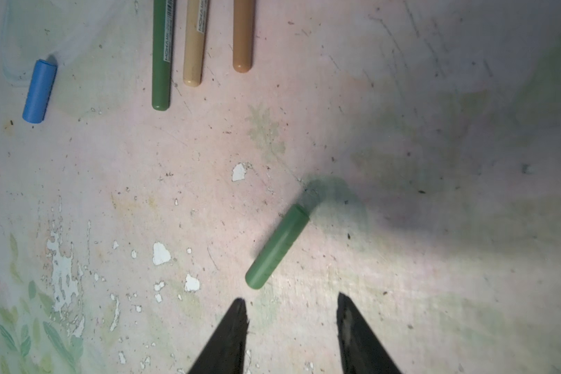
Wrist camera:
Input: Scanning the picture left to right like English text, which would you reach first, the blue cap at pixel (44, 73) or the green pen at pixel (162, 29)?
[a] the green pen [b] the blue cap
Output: b
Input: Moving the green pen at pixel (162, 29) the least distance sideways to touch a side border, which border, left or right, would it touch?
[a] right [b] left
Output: b
